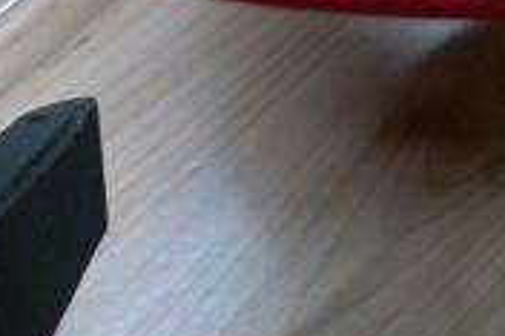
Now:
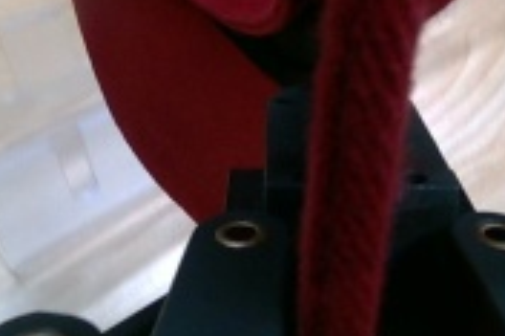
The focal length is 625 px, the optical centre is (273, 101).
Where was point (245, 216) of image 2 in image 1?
on the gripper
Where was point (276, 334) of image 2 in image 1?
on the gripper
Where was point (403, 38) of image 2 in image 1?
moved
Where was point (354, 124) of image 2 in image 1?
moved
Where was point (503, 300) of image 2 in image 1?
on the gripper
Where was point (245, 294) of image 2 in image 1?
on the gripper
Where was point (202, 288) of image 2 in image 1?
on the gripper
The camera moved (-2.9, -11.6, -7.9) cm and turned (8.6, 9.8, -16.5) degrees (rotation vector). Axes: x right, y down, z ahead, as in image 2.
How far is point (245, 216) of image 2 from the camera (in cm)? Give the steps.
Same point in image 1: it moves with the camera, so can't triangulate
Depth by eye ~ 8.2 cm
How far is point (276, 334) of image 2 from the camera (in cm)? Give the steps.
Same point in image 1: it moves with the camera, so can't triangulate
Depth by eye ~ 6.1 cm
